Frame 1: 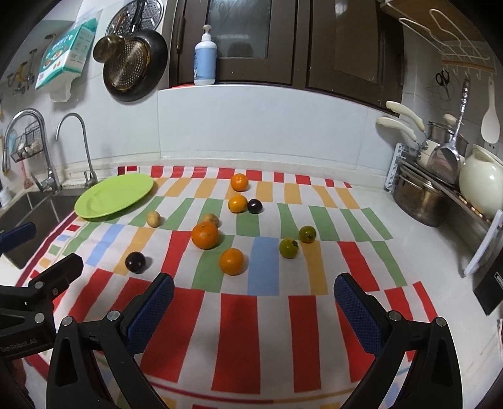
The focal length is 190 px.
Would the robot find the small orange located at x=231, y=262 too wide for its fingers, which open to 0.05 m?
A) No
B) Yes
A
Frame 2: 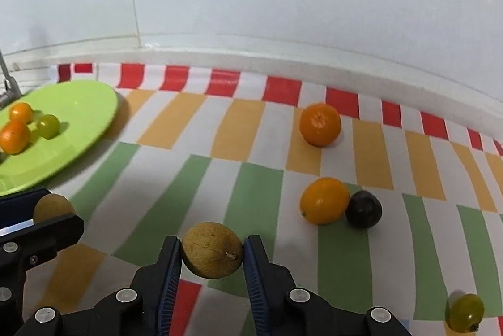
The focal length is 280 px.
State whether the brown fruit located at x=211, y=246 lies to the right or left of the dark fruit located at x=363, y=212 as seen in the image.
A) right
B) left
B
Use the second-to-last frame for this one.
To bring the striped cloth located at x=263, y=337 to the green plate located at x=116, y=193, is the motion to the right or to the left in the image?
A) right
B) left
B
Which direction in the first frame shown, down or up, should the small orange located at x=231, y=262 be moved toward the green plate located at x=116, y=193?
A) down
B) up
B
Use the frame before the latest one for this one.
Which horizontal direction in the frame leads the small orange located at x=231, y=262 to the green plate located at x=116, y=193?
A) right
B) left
B
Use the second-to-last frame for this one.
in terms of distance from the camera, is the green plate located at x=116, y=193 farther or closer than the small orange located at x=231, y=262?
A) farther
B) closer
A
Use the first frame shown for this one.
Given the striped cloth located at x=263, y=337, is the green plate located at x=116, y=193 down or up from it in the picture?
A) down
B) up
B
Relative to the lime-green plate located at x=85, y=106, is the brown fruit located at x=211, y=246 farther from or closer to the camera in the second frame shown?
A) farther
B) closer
B
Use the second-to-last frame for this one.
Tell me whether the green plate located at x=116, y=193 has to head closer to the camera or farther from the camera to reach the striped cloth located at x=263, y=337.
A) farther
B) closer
B
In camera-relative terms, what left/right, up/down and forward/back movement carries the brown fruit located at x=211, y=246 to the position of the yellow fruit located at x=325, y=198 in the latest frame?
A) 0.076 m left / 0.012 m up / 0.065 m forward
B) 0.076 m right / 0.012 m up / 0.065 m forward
B
